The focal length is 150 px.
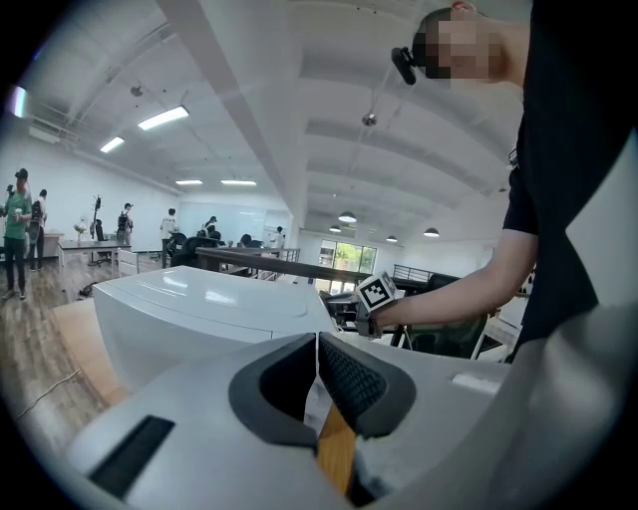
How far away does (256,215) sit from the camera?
4.693 metres

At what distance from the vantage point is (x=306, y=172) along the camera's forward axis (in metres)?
3.887

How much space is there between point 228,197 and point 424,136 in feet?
18.224

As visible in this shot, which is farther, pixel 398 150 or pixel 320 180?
pixel 320 180

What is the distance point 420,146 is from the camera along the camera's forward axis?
2.284m

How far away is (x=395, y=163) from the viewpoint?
2945 millimetres

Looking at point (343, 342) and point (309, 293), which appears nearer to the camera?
point (343, 342)

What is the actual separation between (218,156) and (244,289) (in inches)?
188.19

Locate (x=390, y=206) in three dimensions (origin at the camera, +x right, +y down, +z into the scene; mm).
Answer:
(2353, -1619, 4516)

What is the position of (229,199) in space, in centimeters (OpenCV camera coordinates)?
(-297.6, -191.1, 449.4)

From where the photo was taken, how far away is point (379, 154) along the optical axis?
280.8 centimetres

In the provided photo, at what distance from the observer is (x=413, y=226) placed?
5.005 m

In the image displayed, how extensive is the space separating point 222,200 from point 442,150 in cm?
618.6

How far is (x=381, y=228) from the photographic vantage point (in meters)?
5.337

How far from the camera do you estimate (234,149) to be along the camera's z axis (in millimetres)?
3050

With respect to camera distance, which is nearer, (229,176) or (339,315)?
(339,315)

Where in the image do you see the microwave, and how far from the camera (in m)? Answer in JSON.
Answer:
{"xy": [200, 308], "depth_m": 0.192}

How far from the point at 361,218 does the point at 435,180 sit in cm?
275.8
